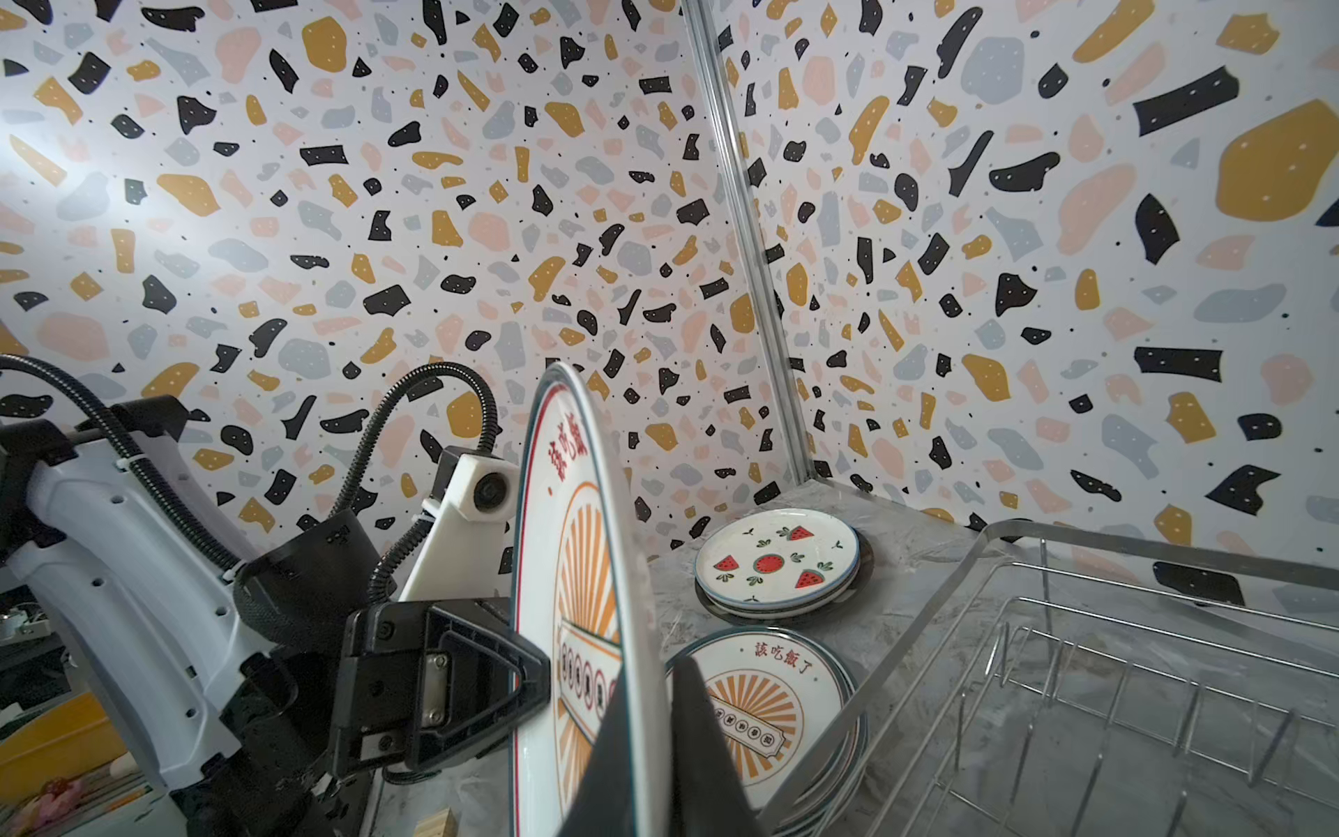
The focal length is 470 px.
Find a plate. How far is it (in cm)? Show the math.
Position in the image: (774, 562)
Endpoints: (695, 566), (858, 553)
Apparent size = sqrt((858 - 695)^2 + (566 - 553)^2) = 164 px
Physical size: about 20.4 cm
Distance = focal length * physical size / apparent size = 470 * 20.4 / 164 = 58.5 cm
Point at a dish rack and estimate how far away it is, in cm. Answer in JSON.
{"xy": [1081, 699], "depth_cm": 36.2}
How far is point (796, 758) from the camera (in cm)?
36.0
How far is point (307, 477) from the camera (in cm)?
66.1
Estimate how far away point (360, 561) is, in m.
0.29
